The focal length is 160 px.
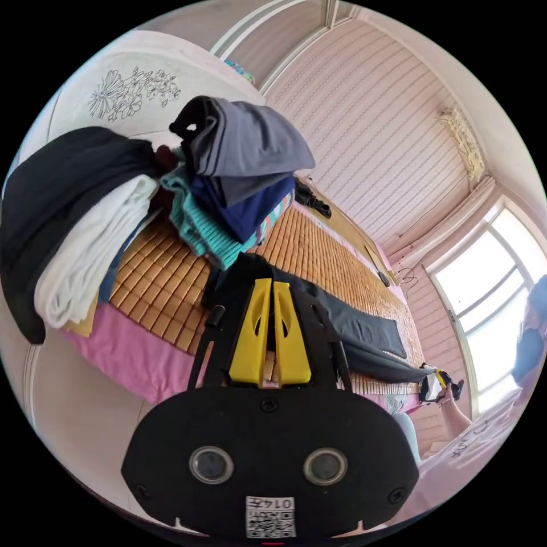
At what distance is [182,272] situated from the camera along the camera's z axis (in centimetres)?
33.4

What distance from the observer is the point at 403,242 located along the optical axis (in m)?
2.164

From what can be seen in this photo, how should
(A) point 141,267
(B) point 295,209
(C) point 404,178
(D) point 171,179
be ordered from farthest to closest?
(C) point 404,178 → (B) point 295,209 → (A) point 141,267 → (D) point 171,179

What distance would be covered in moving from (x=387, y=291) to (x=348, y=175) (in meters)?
1.516

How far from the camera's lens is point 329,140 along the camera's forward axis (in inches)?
55.86

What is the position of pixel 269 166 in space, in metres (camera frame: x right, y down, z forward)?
(-0.015, -0.232, 0.283)

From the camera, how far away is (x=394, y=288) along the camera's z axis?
1405 millimetres

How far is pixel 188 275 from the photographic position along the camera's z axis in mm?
339

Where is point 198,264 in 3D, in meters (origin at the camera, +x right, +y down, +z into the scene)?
(-0.193, -0.036, 0.370)

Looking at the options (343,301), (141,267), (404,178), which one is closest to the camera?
(141,267)

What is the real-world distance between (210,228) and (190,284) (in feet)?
0.445

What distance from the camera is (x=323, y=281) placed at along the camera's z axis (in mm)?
660

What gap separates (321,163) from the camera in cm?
164.9

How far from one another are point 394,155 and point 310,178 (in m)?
1.204

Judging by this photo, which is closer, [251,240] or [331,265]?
[251,240]

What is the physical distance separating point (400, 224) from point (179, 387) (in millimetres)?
2942

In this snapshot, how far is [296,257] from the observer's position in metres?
0.636

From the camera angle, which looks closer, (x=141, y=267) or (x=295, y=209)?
(x=141, y=267)

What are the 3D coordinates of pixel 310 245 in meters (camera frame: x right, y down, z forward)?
(0.166, -0.163, 0.766)

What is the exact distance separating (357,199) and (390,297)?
4.753 ft

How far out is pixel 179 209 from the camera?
0.266 meters

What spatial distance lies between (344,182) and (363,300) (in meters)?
1.732

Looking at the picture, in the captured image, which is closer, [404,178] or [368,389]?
[368,389]
